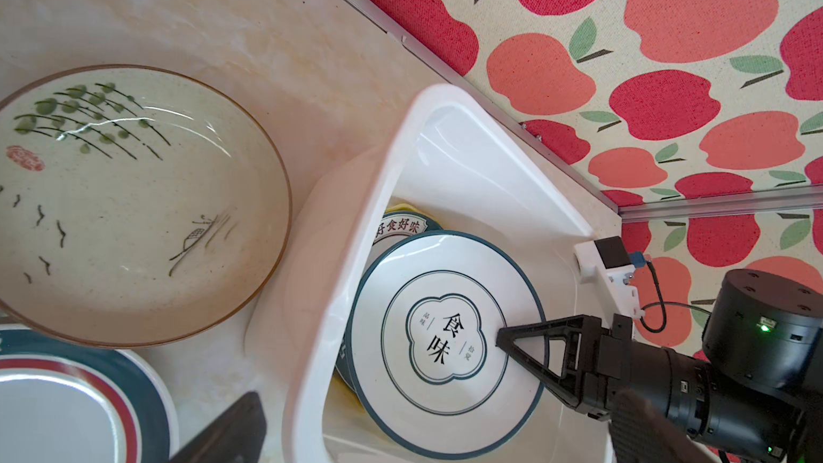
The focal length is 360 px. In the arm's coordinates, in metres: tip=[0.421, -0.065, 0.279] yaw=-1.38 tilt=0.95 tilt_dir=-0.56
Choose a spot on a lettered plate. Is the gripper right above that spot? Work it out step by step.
Lettered plate: at (54, 415)
Going straight down, the gripper lands at: (310, 355)
Gap right in the picture ≈ -0.080 m
Gap up in the picture ≈ -0.048 m
Picture right, in the arm's axes = (cos(yaw), sin(yaw)) = (cos(-1.38), sin(-1.38)) = (0.190, -0.982)
Picture up, in the arm's axes = (-sin(yaw), cos(yaw)) = (0.982, 0.190)
Move = gap right * picture right + gap up * picture up = -0.080 * (0.190, -0.982) + (-0.048) * (0.982, 0.190) = (-0.062, 0.069) m
Target = tip + move = (0.421, -0.065) + (-0.062, 0.069) = (0.359, 0.004) m
Distance to move = sqrt((-0.062)^2 + 0.069^2) = 0.093 m
Lined up (within 0.02 m)? 0.093 >= 0.02, so no
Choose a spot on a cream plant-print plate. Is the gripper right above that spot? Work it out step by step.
Cream plant-print plate: at (118, 204)
Going straight down, the gripper lands at: (310, 355)
Gap right in the picture ≈ -0.063 m
Gap up in the picture ≈ 0.077 m
Picture right, in the arm's axes = (cos(yaw), sin(yaw)) = (cos(-1.38), sin(-1.38)) = (0.190, -0.982)
Picture up, in the arm's axes = (-sin(yaw), cos(yaw)) = (0.982, 0.190)
Move = gap right * picture right + gap up * picture up = -0.063 * (0.190, -0.982) + 0.077 * (0.982, 0.190) = (0.064, 0.076) m
Target = tip + move = (0.421, -0.065) + (0.064, 0.076) = (0.485, 0.011) m
Distance to move = sqrt(0.064^2 + 0.076^2) = 0.099 m
Lined up (within 0.02 m)? 0.099 >= 0.02, so no
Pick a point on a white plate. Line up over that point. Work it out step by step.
White plate: at (445, 393)
Going straight down, the gripper lands at: (310, 355)
Gap right in the picture ≈ 0.145 m
Gap up in the picture ≈ -0.058 m
Picture right, in the arm's axes = (cos(yaw), sin(yaw)) = (cos(-1.38), sin(-1.38)) = (0.190, -0.982)
Picture up, in the arm's axes = (-sin(yaw), cos(yaw)) = (0.982, 0.190)
Move = gap right * picture right + gap up * picture up = 0.145 * (0.190, -0.982) + (-0.058) * (0.982, 0.190) = (-0.029, -0.153) m
Target = tip + move = (0.421, -0.065) + (-0.029, -0.153) = (0.392, -0.218) m
Distance to move = sqrt((-0.029)^2 + (-0.153)^2) = 0.156 m
Lined up before moving (within 0.02 m)? 0.156 >= 0.02, so no
